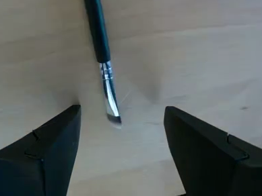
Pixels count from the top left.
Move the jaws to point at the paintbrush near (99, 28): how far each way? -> left 11 mm and up 44 mm
